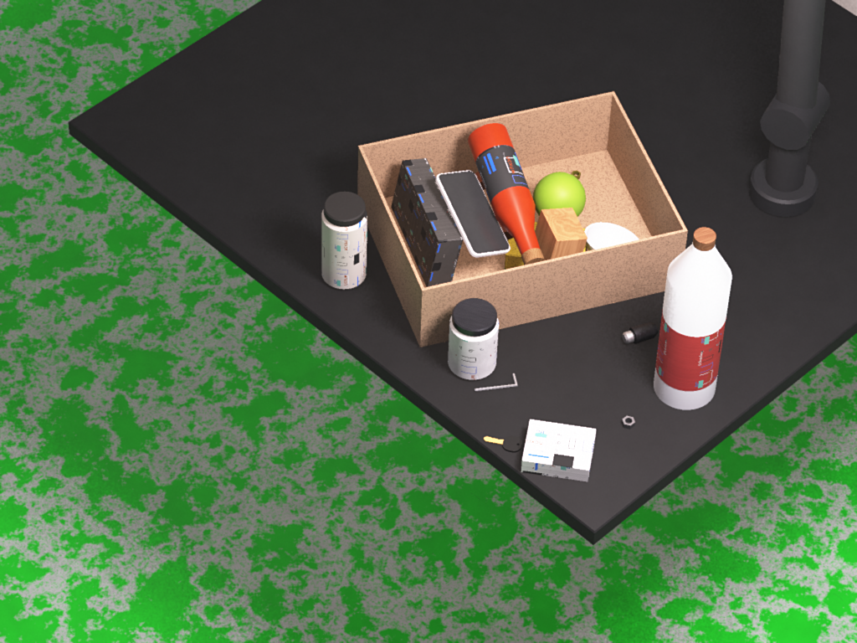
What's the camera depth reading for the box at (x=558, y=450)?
The box at (x=558, y=450) sits about 4.25 m away.

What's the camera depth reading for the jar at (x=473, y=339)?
The jar at (x=473, y=339) sits about 4.30 m away.

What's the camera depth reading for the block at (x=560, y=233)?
The block at (x=560, y=233) sits about 4.42 m away.

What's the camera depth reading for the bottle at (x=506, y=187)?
The bottle at (x=506, y=187) sits about 4.44 m away.

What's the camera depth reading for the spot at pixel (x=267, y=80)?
The spot at pixel (x=267, y=80) sits about 4.77 m away.

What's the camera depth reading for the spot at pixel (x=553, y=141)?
The spot at pixel (x=553, y=141) sits about 4.63 m away.

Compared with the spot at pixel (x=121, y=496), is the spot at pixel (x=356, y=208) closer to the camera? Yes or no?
Yes

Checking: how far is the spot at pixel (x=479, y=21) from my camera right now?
That's 4.87 m.

